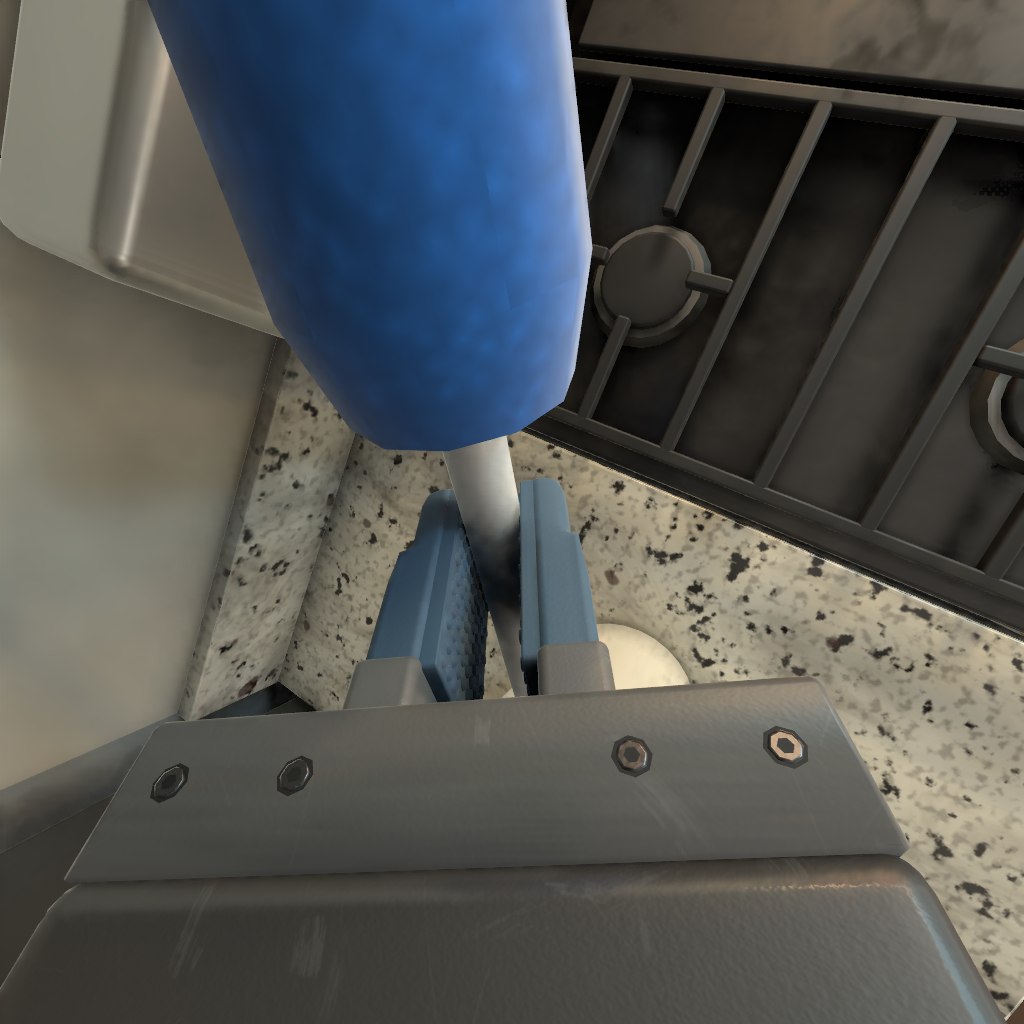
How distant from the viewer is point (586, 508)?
1.273 feet

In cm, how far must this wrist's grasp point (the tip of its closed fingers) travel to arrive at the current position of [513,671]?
4.7

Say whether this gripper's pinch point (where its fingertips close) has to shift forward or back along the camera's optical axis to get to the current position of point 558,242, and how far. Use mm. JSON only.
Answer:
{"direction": "back", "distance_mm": 70}

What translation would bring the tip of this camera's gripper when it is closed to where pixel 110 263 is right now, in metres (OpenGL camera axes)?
(-0.150, 0.102, -0.048)

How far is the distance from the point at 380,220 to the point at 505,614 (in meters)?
0.098

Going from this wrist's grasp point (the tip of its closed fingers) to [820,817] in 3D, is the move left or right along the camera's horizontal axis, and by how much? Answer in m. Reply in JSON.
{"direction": "right", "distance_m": 0.035}

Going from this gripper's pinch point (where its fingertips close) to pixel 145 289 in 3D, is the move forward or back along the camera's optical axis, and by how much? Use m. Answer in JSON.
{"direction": "forward", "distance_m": 0.064}

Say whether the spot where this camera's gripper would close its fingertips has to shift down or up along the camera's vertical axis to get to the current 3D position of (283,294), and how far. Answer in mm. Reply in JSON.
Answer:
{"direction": "up", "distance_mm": 36}

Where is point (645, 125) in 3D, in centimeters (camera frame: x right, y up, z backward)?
(10.0, 28.9, -35.3)

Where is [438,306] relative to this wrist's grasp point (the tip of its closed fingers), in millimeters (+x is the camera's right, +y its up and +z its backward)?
(-6, 32, 74)

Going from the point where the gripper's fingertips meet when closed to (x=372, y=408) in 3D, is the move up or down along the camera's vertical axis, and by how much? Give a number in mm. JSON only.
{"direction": "up", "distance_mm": 23}

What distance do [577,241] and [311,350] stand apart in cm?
4.0

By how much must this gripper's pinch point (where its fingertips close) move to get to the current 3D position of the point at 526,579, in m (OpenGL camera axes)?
(0.005, -0.006, 0.039)

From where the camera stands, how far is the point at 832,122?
31.0 centimetres

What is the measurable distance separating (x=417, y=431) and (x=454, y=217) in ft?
0.096

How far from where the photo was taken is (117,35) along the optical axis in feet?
0.528

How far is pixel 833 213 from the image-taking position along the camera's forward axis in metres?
0.312

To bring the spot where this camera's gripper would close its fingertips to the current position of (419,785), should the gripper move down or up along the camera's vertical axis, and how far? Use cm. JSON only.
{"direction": "down", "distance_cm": 2.6}

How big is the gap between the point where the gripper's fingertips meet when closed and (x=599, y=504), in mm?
263

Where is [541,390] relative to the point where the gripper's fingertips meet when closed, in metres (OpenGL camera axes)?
(0.007, 0.026, 0.057)
